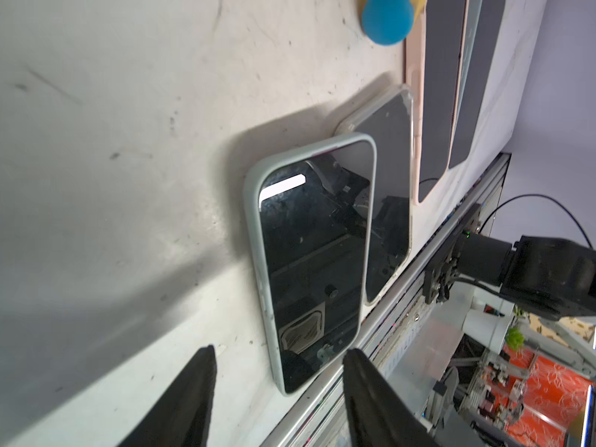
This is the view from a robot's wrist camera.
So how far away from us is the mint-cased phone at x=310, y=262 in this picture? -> 13.6cm
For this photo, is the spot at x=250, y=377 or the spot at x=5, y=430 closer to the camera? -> the spot at x=5, y=430
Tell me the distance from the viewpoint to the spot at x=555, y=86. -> 48.4cm
